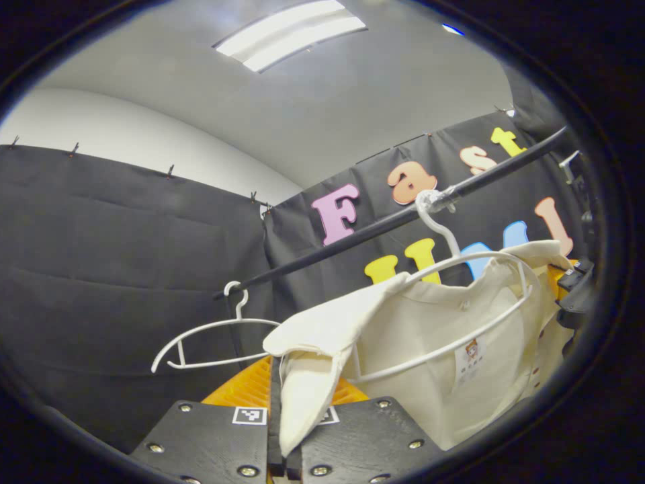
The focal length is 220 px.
As the crow flies, the spot at (x=334, y=277) to the dark rail seen at (x=390, y=218) is 0.80 metres.
In this image, the depth of the spot at (x=166, y=183) is roughly 0.96 metres.
From the viewpoint of this photo, the dark rail seen at (x=390, y=218) is 0.29 metres away.
From the viewpoint of this photo, the spot at (x=334, y=277) is 1.05 metres away.
Out of the spot at (x=179, y=215) and the spot at (x=138, y=136), the one further from the camera is the spot at (x=138, y=136).
Of the spot at (x=230, y=167) and the spot at (x=285, y=214), the one in front from the camera's view is the spot at (x=285, y=214).
By my estimate, the spot at (x=270, y=151) is 2.58 metres from the camera.
